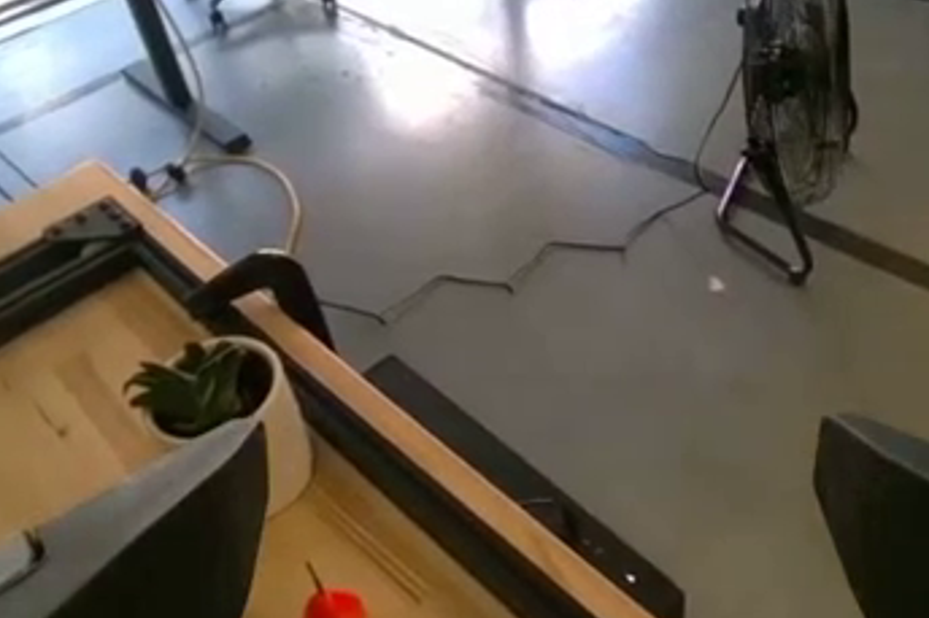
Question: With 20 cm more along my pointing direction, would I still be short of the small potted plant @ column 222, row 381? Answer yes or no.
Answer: yes

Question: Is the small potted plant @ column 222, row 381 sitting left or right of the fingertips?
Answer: left

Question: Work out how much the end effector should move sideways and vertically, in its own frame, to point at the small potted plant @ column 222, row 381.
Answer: 14.3 cm to the left / 14.7 cm down

